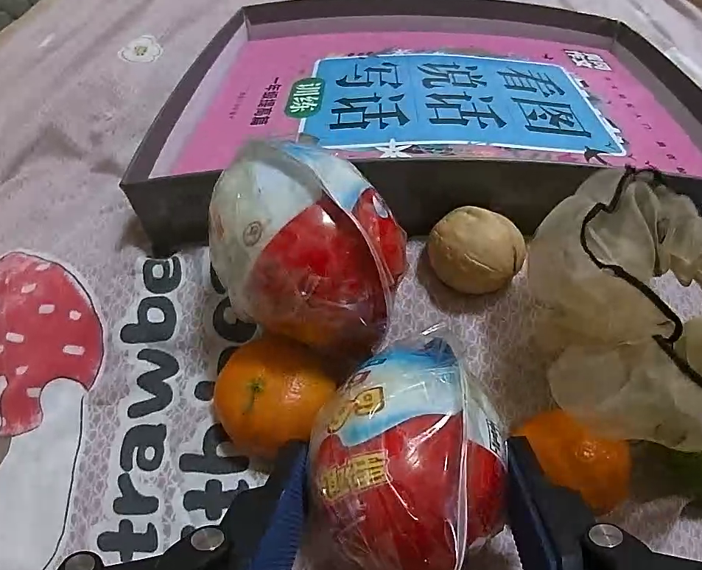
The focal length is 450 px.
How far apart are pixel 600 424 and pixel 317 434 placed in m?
0.073

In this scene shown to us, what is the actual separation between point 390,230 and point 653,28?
0.477 metres

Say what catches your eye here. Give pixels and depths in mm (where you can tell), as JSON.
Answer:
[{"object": "shallow dark box", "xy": [455, 186], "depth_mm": 159}, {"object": "pink book", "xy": [456, 104], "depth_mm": 230}, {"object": "walnut", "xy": [476, 249], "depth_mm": 146}, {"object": "bed sheet", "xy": [49, 138], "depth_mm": 249}, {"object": "wrapped chocolate egg", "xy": [408, 476], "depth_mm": 86}, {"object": "beige mesh bag", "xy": [661, 321]}]

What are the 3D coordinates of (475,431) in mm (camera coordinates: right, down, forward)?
(27, 32, 94)

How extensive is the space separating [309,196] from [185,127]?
0.456 feet

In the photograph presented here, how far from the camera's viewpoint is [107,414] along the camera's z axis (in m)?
0.139

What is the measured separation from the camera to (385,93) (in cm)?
24.1

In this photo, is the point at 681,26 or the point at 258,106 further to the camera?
the point at 681,26

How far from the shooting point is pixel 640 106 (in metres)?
0.237

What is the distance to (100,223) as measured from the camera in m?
0.192

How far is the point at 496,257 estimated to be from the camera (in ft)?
0.476

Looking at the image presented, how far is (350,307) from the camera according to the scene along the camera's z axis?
0.117m

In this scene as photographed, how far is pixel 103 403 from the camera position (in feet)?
0.462

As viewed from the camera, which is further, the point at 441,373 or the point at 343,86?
the point at 343,86

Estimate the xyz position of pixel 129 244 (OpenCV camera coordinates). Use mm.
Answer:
(-95, -19, 178)

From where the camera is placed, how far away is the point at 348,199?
11.7 cm

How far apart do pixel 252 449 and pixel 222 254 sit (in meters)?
0.056

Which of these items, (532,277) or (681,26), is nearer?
(532,277)
